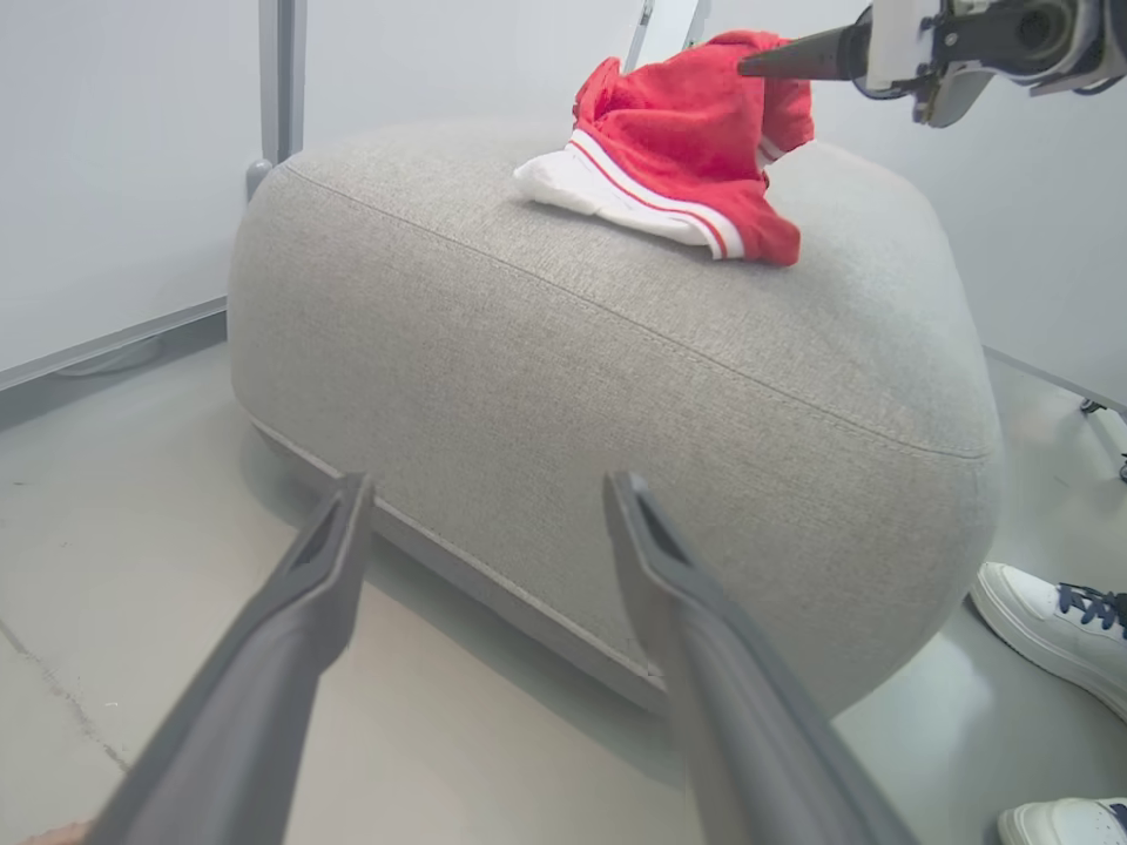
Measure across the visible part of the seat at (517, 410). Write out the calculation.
Real span ≈ 54.8 cm
Edges: (234, 390), (1003, 445)
Apparent span = √((1003 - 234)² + (445 - 390)²) = 771 px
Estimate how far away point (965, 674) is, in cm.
59.8
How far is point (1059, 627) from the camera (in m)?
0.604
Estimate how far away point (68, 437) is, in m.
0.614
